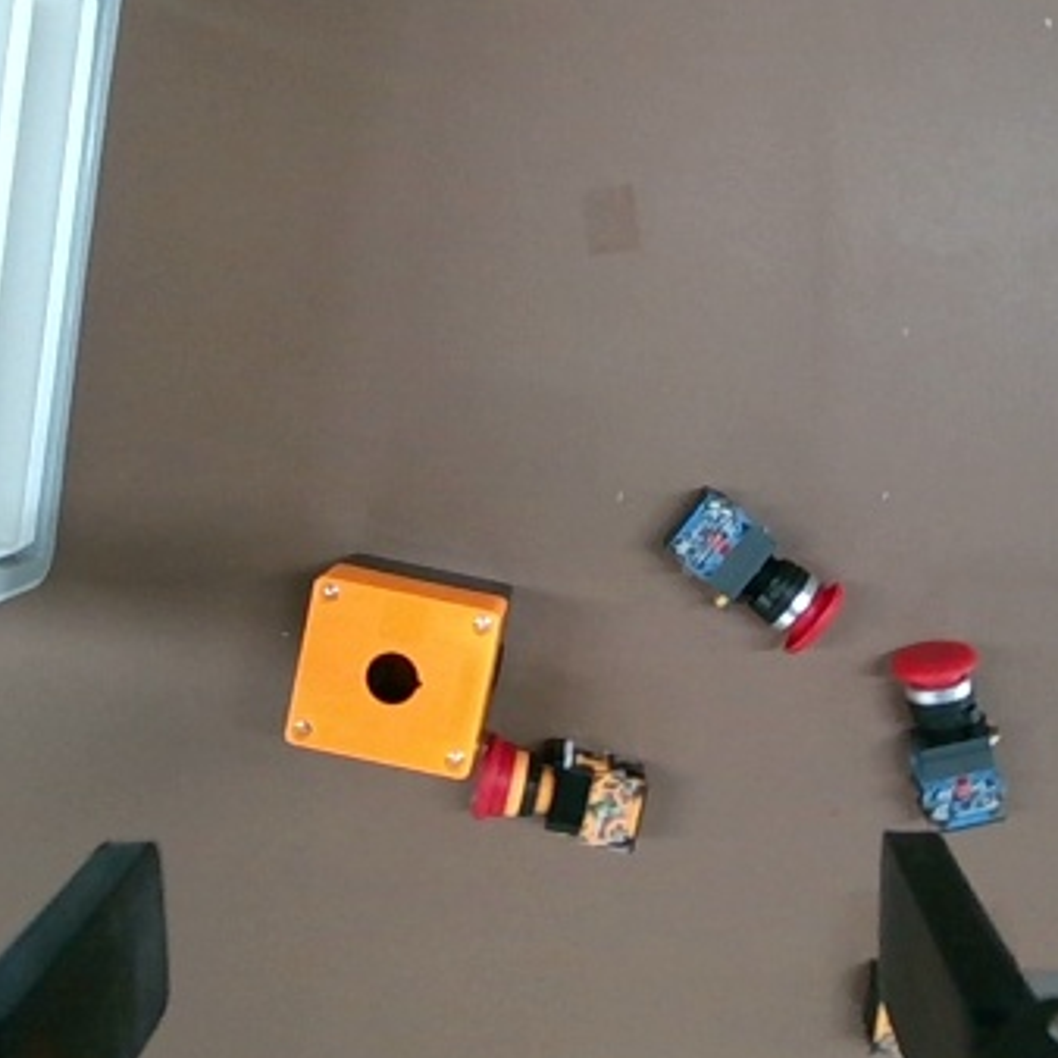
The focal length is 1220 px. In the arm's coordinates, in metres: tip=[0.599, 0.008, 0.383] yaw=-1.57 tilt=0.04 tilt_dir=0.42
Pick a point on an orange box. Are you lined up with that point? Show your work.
Orange box: at (402, 643)
Going straight down, the gripper lands at: (598, 498)
Error right in the image ≈ -0.080 m
Error up in the image ≈ -0.050 m
Image right, in the arm's axes = (cos(yaw), sin(yaw)) = (cos(-1.57), sin(-1.57)) = (0.001, -1.000)
Image up, in the arm's axes = (-sin(yaw), cos(yaw)) = (1.000, 0.001)
Move = error right * image right + error up * image up = -0.080 * (0.001, -1.000) + (-0.050) * (1.000, 0.001) = (-0.050, 0.080) m
Target = tip + move = (0.599, 0.008) + (-0.050, 0.080) = (0.549, 0.088) m
Distance to move = sqrt((-0.050)^2 + 0.080^2) = 0.094 m
Lined up (within 0.02 m)? 0.094 >= 0.02, so no
